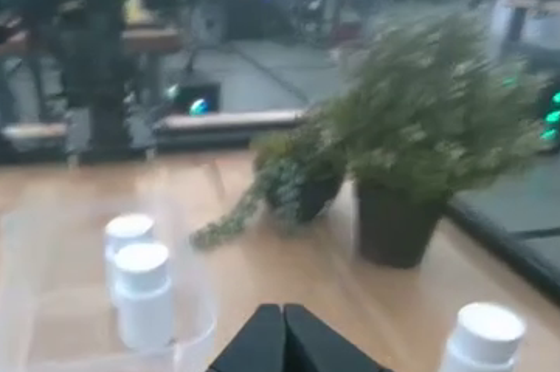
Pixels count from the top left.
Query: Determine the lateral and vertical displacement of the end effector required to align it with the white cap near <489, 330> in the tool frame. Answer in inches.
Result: The gripper should go 5.5 in right and 3.4 in down.
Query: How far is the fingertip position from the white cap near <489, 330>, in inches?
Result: I estimate 8.8 in.
